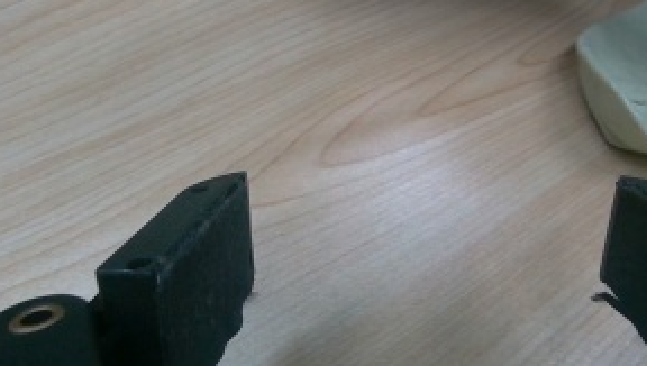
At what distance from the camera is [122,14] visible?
0.639 ft

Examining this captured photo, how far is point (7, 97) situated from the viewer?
0.554 feet

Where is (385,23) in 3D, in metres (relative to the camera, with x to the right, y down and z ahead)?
(0.025, -0.063, 0.192)

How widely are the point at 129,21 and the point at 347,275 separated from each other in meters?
0.13

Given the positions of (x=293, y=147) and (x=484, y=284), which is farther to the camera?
(x=293, y=147)

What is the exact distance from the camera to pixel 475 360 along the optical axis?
0.11 m

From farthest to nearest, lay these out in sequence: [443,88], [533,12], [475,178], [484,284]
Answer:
[533,12], [443,88], [475,178], [484,284]

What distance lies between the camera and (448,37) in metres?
0.19

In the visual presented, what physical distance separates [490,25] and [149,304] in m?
0.17

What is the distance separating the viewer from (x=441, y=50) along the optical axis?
0.18 metres

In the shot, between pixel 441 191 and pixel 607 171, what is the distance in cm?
5.7

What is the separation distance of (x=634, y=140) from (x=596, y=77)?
0.087ft

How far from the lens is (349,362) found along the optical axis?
0.379 ft

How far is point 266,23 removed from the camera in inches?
7.55

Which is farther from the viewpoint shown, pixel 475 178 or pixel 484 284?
pixel 475 178

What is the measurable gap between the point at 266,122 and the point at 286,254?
49mm

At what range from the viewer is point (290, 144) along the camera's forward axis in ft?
0.51

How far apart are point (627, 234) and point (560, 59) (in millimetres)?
118

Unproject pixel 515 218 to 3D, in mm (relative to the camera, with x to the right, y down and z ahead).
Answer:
(57, 11, 138)

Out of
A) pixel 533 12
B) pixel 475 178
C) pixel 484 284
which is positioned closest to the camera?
pixel 484 284

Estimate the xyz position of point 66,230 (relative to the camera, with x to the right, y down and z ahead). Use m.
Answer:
(-0.068, 0.013, 0.139)

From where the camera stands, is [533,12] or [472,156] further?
[533,12]

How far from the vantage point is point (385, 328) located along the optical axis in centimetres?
12.0
